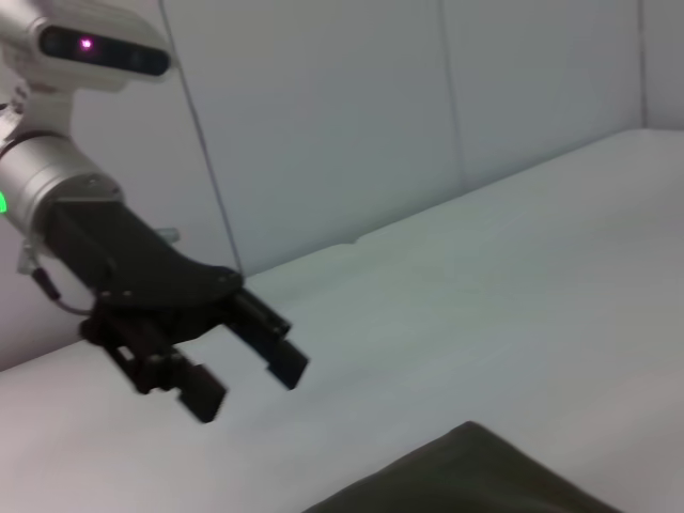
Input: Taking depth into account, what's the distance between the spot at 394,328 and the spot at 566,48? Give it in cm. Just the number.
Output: 63.4
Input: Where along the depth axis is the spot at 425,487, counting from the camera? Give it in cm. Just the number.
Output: 42.5
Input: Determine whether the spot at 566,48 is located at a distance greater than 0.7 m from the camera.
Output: Yes
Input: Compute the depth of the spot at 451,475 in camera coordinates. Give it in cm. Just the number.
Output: 43.1
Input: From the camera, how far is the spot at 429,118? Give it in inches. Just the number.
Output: 37.7
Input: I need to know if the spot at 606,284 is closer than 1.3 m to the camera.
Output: Yes
